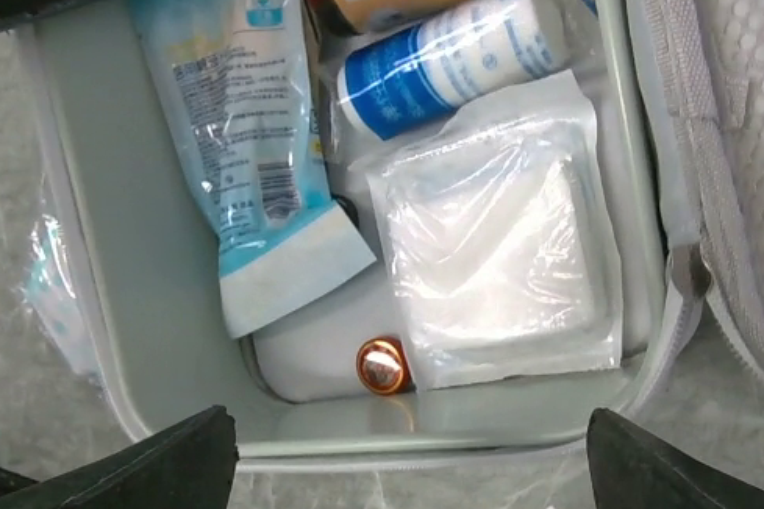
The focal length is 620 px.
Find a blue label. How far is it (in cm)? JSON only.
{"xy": [400, 81], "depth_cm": 21.9}
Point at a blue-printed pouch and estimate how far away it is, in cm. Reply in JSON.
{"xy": [258, 147], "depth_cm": 25.7}
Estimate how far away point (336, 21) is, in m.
0.24
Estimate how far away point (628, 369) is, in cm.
22.3
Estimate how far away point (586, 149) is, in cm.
21.4
